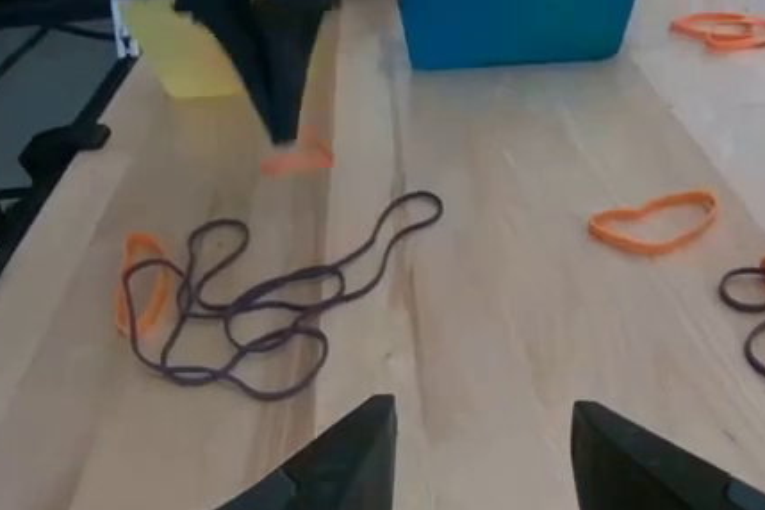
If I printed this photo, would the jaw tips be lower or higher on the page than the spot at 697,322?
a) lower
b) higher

a

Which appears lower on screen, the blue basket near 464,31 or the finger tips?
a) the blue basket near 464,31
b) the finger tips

b

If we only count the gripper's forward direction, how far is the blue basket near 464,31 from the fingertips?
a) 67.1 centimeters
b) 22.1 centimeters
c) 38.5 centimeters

c

